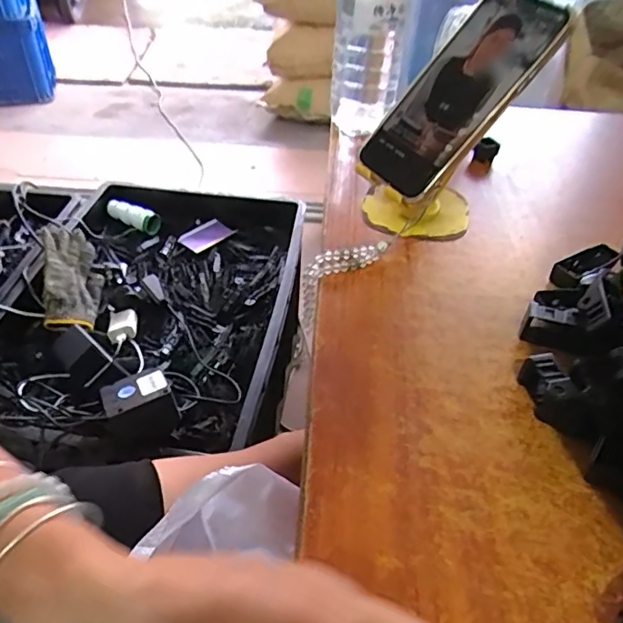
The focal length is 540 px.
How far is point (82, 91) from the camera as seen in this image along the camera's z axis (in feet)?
7.039

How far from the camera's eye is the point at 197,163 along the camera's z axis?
1.777 metres

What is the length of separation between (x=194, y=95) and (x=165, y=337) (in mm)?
1708

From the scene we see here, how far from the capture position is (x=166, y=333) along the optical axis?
83.6 cm

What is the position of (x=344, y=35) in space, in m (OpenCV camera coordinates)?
(0.031, -0.270, 0.541)

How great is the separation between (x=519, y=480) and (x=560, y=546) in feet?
0.123

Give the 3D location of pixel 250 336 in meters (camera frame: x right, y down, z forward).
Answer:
(-0.094, 0.039, 0.824)

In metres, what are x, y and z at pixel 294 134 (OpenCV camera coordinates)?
(-0.064, -0.638, 1.970)

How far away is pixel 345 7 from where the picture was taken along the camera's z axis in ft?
1.693

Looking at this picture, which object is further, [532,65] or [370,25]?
[370,25]

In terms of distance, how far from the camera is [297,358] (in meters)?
1.142

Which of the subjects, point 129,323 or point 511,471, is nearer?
point 511,471

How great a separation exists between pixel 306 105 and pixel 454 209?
1660mm

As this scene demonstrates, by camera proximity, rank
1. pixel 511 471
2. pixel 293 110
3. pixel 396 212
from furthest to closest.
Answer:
pixel 293 110
pixel 396 212
pixel 511 471

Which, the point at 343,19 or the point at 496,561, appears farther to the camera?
the point at 343,19

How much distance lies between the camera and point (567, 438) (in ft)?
1.036

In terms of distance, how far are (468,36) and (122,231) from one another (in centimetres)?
76.5

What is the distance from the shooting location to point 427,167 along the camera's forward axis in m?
0.429

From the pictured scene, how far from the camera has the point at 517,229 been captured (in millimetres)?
479

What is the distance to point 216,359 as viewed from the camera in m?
0.788

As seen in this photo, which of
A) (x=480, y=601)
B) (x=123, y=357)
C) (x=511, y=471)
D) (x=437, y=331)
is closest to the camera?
(x=480, y=601)

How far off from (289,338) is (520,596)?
92.3 centimetres

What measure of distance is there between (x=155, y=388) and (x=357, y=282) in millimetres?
329
